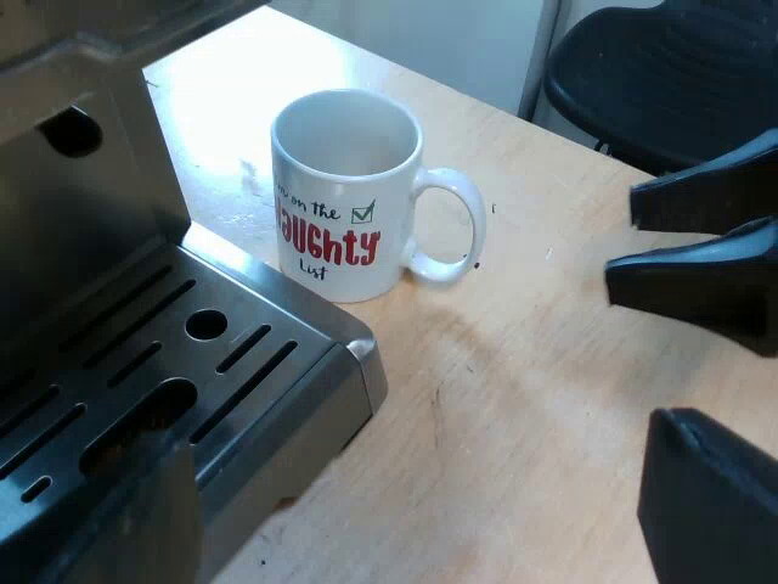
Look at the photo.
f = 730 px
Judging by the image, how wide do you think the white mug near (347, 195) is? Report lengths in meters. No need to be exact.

0.11 meters

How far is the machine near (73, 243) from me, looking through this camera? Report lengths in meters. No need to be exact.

0.33 meters

